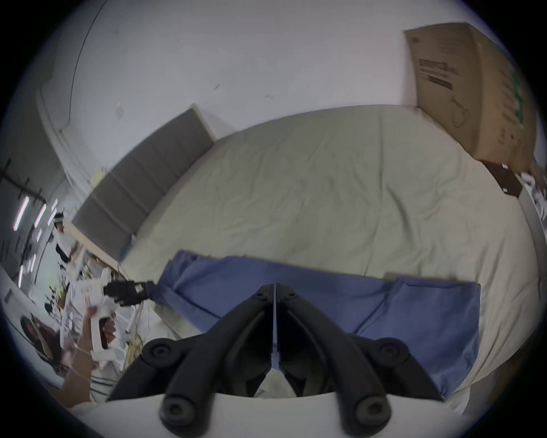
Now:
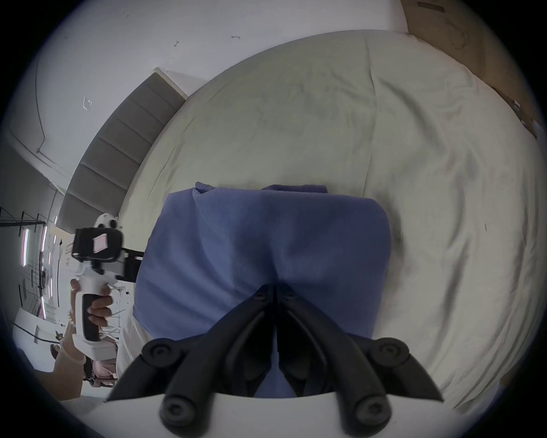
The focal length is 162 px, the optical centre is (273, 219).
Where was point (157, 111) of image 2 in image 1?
[188, 146]
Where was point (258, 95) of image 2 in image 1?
[298, 179]
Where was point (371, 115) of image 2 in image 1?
[376, 221]
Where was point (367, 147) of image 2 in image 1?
[370, 244]
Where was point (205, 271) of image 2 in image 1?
hidden
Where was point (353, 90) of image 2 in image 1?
[368, 196]
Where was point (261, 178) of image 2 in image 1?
[309, 255]
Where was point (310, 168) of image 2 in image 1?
[338, 254]
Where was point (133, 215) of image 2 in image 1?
[166, 246]
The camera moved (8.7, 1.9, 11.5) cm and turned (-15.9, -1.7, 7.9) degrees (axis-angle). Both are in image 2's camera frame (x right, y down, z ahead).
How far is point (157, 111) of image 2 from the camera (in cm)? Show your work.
Match in image 1: (188, 146)
Lens distortion: too large to triangulate
Depth ≈ 70.5 cm
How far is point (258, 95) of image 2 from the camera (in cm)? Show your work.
Match in image 1: (298, 179)
Lens distortion: too large to triangulate
Depth ≈ 26.3 cm
